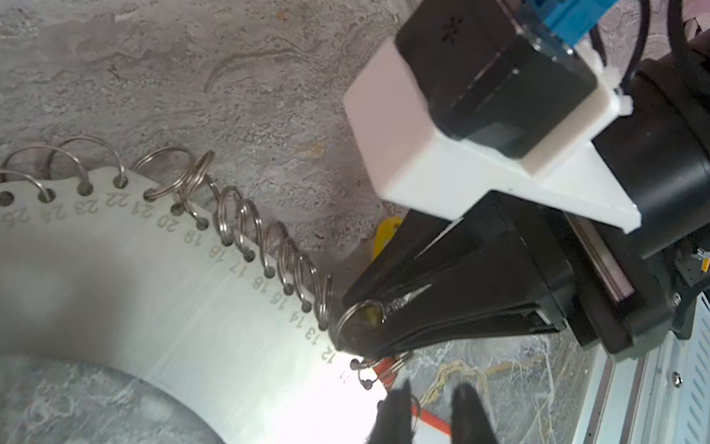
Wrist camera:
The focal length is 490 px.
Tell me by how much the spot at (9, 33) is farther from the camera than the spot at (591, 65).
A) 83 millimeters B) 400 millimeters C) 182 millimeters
A
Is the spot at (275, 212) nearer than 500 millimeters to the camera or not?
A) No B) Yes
B
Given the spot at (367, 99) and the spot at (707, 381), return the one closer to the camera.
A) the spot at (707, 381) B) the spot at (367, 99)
B
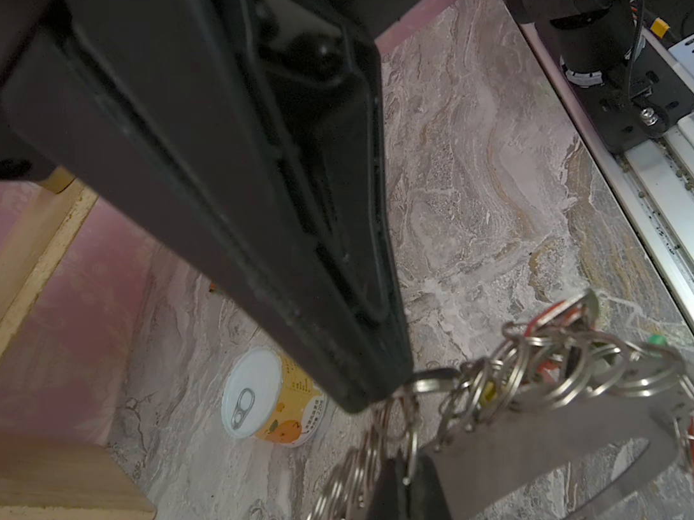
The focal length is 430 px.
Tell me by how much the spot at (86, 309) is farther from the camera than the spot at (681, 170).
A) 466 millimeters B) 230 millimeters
A
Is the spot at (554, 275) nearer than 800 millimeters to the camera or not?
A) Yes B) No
A
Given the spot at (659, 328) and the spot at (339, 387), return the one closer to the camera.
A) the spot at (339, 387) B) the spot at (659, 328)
A
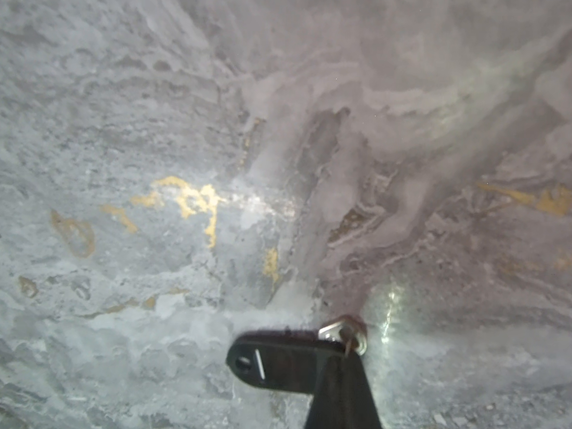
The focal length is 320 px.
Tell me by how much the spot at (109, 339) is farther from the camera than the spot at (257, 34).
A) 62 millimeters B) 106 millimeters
A
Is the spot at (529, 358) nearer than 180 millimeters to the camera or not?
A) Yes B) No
A
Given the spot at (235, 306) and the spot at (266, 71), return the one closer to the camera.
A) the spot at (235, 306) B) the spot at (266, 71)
B
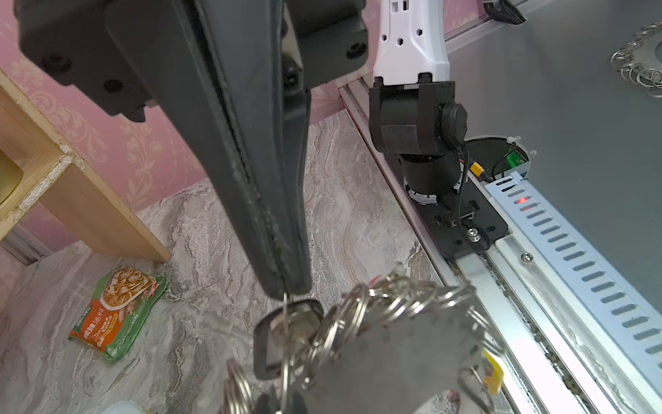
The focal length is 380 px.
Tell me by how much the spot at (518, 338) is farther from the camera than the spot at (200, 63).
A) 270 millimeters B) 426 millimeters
A
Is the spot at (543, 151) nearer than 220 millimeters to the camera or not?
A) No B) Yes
A
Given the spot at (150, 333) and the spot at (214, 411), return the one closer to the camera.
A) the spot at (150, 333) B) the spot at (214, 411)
B
